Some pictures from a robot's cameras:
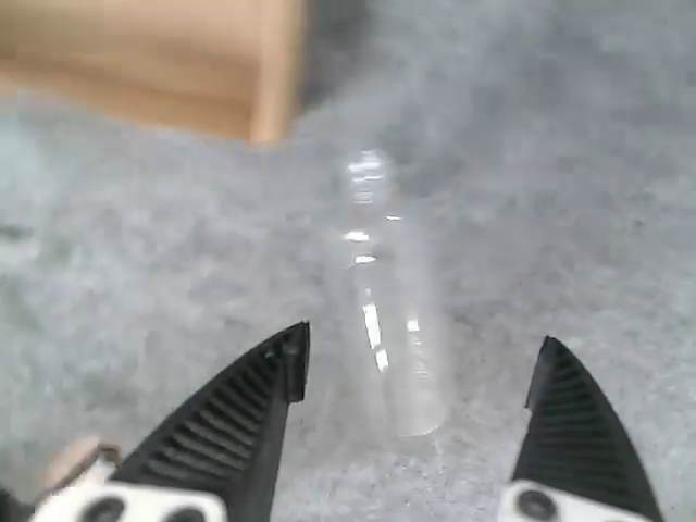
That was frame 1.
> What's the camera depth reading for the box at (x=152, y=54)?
18.8 centimeters
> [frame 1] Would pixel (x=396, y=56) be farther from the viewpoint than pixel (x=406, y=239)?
no
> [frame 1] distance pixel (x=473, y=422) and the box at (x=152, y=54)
21.7 centimeters
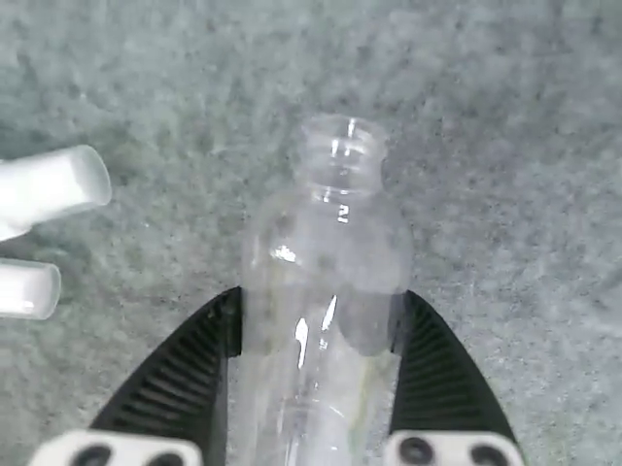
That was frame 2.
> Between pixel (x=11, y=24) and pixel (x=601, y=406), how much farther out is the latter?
5.4 centimeters
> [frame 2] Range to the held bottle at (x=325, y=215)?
12.5 centimeters
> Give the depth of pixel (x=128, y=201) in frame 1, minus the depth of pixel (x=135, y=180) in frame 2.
7.2 centimeters
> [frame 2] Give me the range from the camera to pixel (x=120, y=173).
13.0 centimeters
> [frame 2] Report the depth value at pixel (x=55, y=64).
11.9 centimeters
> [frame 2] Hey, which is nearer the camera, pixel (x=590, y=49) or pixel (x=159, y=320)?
pixel (x=590, y=49)
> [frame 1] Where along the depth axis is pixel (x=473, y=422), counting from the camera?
24.5 centimeters
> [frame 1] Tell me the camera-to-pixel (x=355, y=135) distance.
18.9 centimeters
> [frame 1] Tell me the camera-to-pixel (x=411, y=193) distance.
19.7 centimeters
